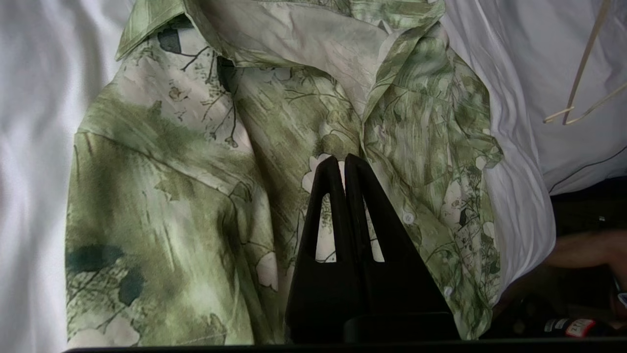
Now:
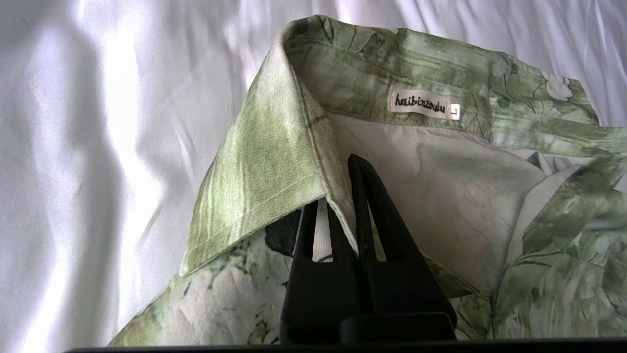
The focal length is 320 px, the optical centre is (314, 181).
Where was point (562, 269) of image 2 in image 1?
[417, 102]
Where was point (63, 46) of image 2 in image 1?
out of view
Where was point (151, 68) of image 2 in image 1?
out of view
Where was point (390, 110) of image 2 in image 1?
out of view
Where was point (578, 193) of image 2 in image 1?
[406, 39]
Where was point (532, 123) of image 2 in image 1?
[380, 5]
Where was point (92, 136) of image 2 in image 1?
[74, 1]
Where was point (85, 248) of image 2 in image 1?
[86, 62]
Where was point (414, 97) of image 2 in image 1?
out of view
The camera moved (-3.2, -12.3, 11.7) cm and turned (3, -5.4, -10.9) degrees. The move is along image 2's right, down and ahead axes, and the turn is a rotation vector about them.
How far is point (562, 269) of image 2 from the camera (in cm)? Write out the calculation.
Match in image 1: (417, 102)
Lens distortion: small
Without the rotation = (417, 102) rotated by (-3, 5.4, 10.9) degrees = (462, 141)
Disparity in y = 141 - 269 = -128 px
Pixels from centre = 141 - 181 = -40 px
Depth = (focal length · move down - pixels from centre · move ahead) / disparity = (320 · (-12.3) - (-40) · 11.7) / (-128) = (-3936 - (-468)) / (-128) = -3468 / (-128) = 27.1 cm
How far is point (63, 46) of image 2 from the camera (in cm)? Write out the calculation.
Match in image 1: out of view, so can't triangulate
Depth ≈ 12.2 cm
